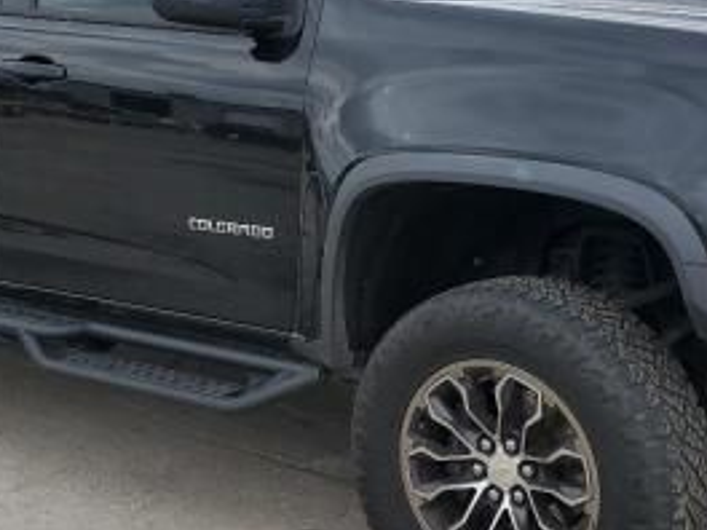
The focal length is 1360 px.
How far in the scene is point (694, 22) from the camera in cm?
295

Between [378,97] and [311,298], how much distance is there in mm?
537

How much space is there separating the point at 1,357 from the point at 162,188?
1.95 m

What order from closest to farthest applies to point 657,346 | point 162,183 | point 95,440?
point 657,346, point 162,183, point 95,440

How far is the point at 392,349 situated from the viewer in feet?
10.1

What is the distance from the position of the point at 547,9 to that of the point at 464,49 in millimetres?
237

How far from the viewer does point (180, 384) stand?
354 centimetres

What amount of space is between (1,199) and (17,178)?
0.10 meters

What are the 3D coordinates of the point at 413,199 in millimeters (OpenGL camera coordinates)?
(141, 155, -3204)

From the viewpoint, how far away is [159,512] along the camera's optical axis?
378 cm

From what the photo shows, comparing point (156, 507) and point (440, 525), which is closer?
point (440, 525)

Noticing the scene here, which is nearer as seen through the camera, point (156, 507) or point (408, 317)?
point (408, 317)

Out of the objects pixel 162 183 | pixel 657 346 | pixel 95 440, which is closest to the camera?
pixel 657 346

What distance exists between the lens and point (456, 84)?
118 inches

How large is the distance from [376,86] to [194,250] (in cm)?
71

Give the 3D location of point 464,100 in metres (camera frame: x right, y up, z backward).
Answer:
(0.24, 0.36, -2.99)

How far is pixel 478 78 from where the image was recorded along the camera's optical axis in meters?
2.98

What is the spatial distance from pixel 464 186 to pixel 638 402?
25.1 inches

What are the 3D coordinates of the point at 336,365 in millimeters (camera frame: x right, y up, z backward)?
(-43, -246, -3352)

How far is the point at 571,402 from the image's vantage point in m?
2.82

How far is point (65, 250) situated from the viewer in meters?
3.81

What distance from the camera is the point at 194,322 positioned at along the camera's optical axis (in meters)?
3.60
